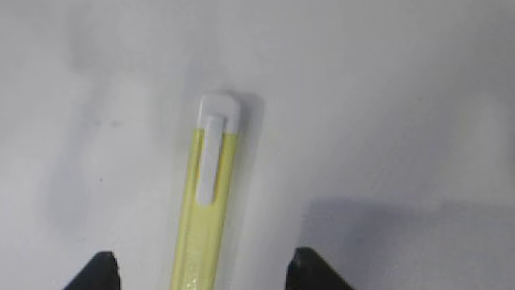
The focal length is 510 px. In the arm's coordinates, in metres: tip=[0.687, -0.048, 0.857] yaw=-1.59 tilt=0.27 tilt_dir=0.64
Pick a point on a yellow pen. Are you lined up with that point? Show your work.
Yellow pen: at (215, 136)
Where the gripper would land: (222, 199)
Gap right in the picture: about -0.002 m
Gap up in the picture: about 0.022 m
Picture right, in the arm's axes = (cos(yaw), sin(yaw)) = (cos(-1.59), sin(-1.59)) = (-0.019, -1.000)
Picture up, in the arm's axes = (-sin(yaw), cos(yaw)) = (1.000, -0.019)
Move = gap right * picture right + gap up * picture up = -0.002 * (-0.019, -1.000) + 0.022 * (1.000, -0.019) = (0.022, 0.002) m
Goal = tip + move = (0.687, -0.048) + (0.022, 0.002) = (0.709, -0.046) m
Length of the move = sqrt(0.022^2 + 0.002^2) = 0.022 m
Lined up (within 0.02 m)? 0.022 >= 0.02, so no
